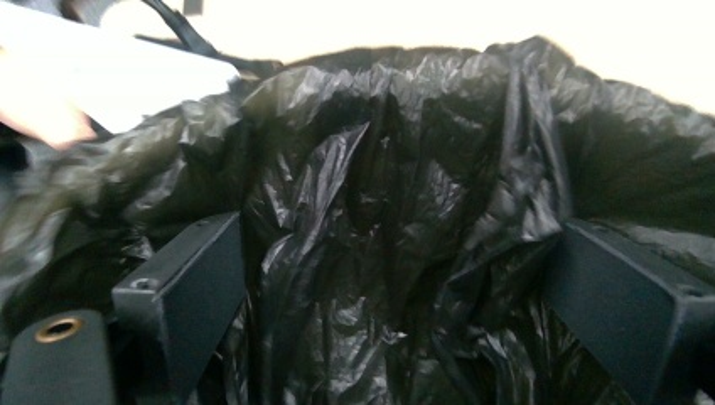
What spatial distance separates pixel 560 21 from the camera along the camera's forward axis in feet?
1.025

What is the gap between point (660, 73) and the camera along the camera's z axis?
29.2 centimetres

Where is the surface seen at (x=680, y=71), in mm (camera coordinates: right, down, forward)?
(259, -104, 292)

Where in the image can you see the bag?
[397, 188]

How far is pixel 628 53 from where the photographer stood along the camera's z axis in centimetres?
29.9

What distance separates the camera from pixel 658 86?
0.289m

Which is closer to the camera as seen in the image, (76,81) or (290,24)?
(76,81)

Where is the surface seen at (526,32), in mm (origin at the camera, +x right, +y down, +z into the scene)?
(145, -144, 310)

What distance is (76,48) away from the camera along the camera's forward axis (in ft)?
0.512

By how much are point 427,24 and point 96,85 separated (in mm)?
259

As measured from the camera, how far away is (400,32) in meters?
0.317

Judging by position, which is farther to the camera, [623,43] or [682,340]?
[623,43]

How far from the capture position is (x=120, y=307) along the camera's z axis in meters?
0.059

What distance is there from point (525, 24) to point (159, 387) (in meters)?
0.359

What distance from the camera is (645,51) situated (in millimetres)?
299

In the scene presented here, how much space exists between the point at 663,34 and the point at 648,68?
0.037m

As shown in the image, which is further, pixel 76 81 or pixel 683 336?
pixel 76 81

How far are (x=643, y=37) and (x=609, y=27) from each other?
27 mm
